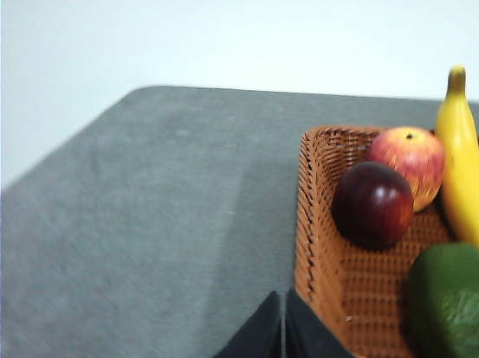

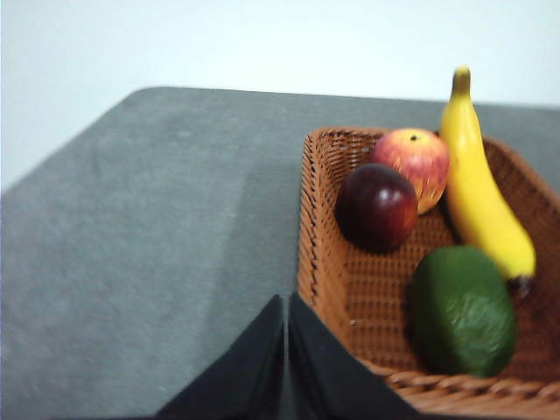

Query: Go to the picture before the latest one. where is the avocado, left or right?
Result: Right.
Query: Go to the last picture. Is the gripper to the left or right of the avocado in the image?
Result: Left.
